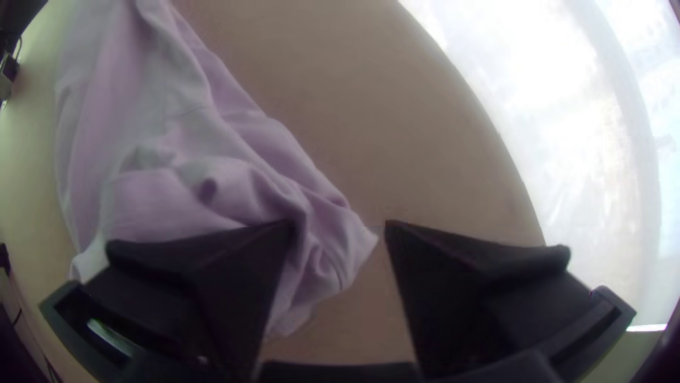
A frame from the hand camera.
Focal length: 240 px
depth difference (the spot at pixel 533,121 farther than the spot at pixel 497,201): 48 mm
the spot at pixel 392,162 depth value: 191 mm
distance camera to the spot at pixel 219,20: 187 mm
